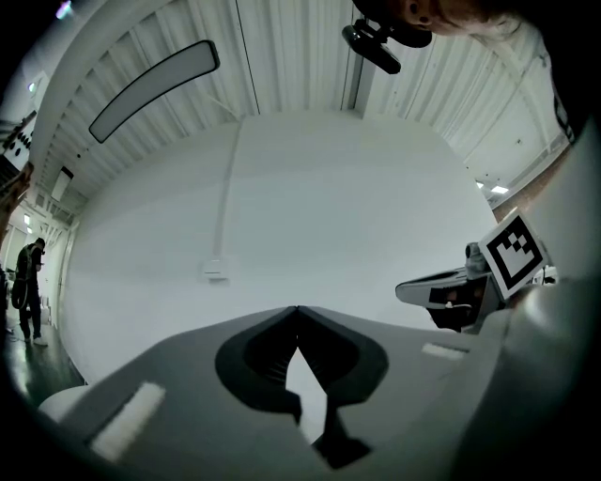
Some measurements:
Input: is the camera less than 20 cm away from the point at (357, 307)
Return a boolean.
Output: false
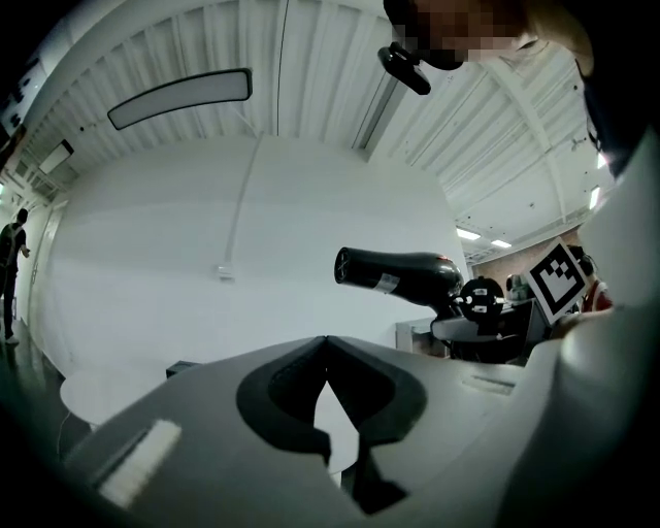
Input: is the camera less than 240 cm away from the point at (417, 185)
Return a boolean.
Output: true
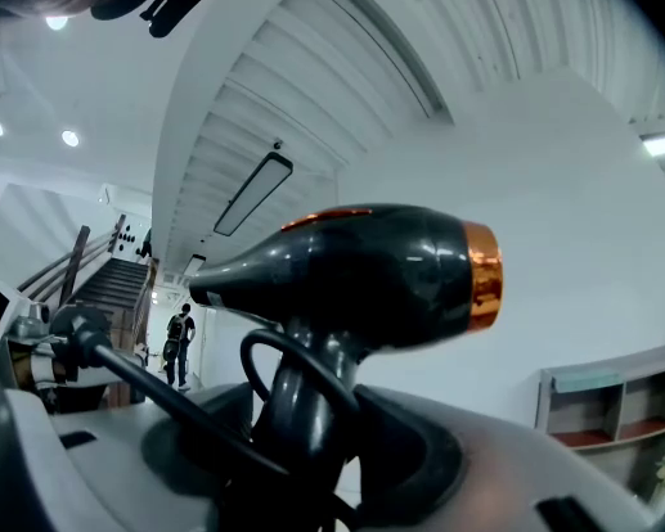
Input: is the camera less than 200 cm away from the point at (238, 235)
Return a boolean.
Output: false
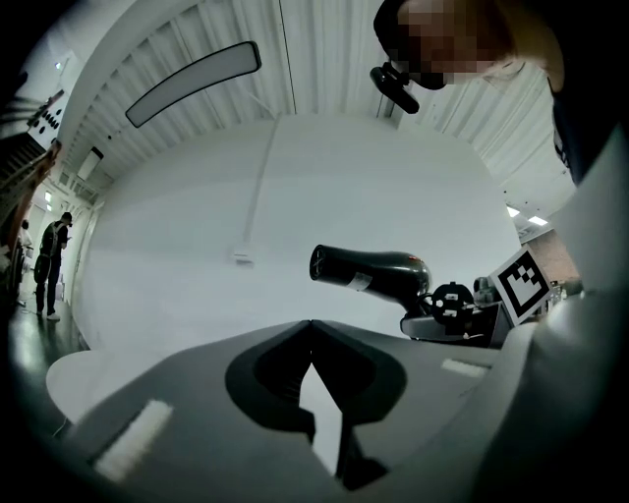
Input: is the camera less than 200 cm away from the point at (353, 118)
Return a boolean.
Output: true
